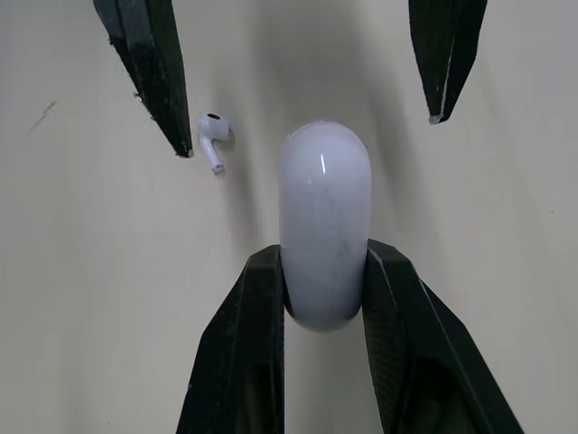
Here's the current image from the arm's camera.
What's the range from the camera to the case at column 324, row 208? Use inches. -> 3.0 inches
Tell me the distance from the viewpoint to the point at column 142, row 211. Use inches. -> 6.9 inches
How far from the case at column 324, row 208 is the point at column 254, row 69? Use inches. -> 5.8 inches
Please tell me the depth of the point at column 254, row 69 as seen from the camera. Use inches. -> 7.7 inches
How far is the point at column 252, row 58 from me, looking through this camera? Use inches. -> 7.8 inches
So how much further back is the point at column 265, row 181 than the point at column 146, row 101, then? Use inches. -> 3.5 inches
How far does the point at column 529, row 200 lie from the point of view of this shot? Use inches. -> 7.6 inches
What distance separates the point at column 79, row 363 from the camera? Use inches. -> 6.2 inches
